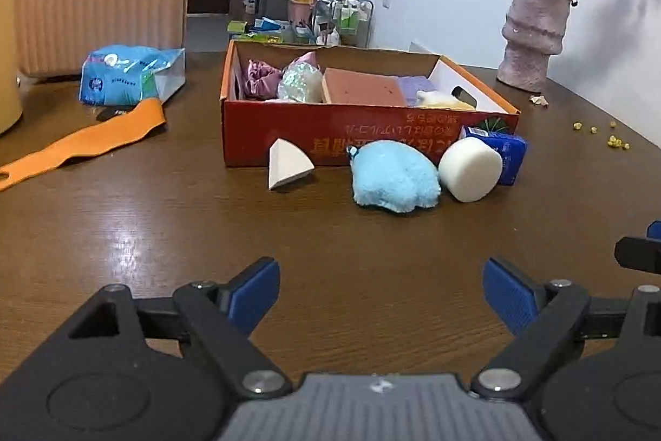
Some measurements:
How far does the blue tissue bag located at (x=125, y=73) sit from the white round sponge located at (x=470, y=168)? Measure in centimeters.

Around 42.9 centimeters

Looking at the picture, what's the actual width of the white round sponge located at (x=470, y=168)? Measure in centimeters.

Around 5.9 centimeters

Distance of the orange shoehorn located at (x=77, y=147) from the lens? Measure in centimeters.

Around 34.4 centimeters

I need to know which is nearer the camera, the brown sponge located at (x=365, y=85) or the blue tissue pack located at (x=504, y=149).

The blue tissue pack

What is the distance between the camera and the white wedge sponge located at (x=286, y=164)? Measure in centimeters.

Around 36.0 centimeters

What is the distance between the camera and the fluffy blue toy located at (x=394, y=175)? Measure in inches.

Around 14.3 inches

